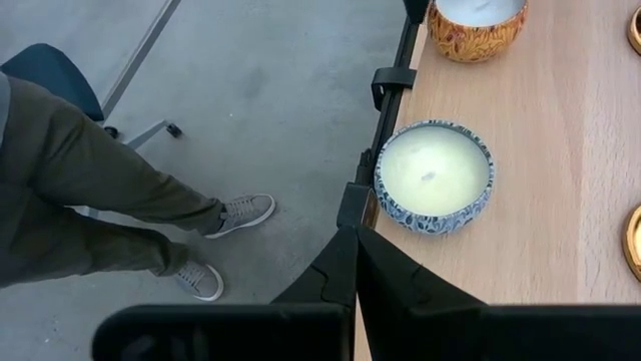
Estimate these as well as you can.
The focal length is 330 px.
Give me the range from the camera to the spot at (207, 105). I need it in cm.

About 153.3 cm

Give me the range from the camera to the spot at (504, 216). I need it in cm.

About 18.5 cm

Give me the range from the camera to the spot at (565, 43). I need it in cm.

About 21.8 cm

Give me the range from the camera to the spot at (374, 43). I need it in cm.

About 146.5 cm

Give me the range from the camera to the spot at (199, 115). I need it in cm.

About 151.8 cm

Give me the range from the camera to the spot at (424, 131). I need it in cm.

About 19.1 cm

